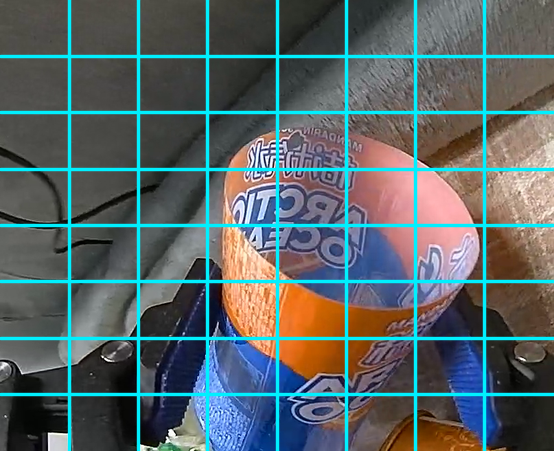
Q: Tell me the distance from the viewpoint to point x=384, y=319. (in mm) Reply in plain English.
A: I'd say 76 mm.
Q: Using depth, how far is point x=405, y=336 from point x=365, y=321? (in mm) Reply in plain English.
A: That's roughly 14 mm.
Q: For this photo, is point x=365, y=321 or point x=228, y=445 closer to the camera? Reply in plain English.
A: Going with point x=365, y=321.
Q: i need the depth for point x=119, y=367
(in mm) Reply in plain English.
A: The depth is 77 mm.
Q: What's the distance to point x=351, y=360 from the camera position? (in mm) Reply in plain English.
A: 85 mm.
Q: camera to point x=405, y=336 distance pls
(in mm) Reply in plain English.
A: 83 mm from the camera.
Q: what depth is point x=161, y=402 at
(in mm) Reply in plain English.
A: The camera is 74 mm from point x=161, y=402.
